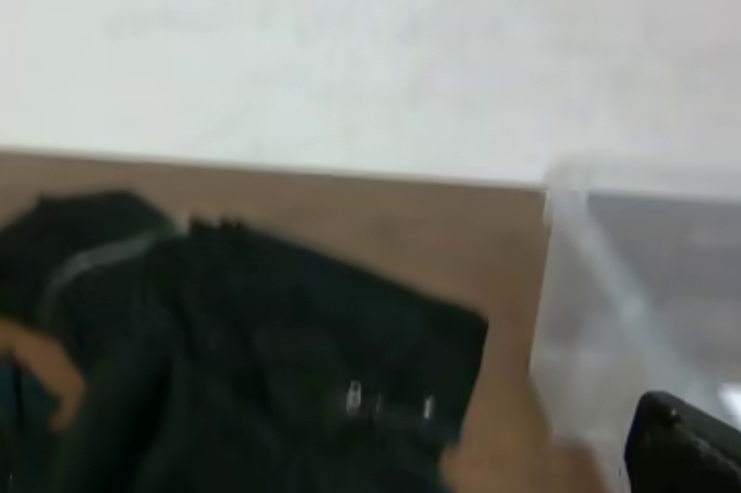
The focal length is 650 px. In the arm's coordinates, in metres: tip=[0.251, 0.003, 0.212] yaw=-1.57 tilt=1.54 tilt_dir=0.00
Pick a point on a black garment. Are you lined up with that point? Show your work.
Black garment: at (281, 369)
Spot straight below the gripper: below the image
Gap right in the image ≈ 0.001 m
Gap up in the image ≈ 0.181 m
Image right, in the arm's axes = (cos(yaw), sin(yaw)) = (cos(-1.57), sin(-1.57)) = (0.001, -1.000)
Image up, in the arm's axes = (-sin(yaw), cos(yaw)) = (1.000, 0.001)
Move = gap right × image right + gap up × image up = 0.001 × (0.001, -1.000) + 0.181 × (1.000, 0.001) = (0.181, -0.001) m
Goal = tip + move = (0.251, 0.003) + (0.181, -0.001) = (0.432, 0.002) m
Length of the move = √(0.181² + (-0.001)²) = 0.181 m
Lined up (within 0.02 m)? 0.181 ≥ 0.02, so no
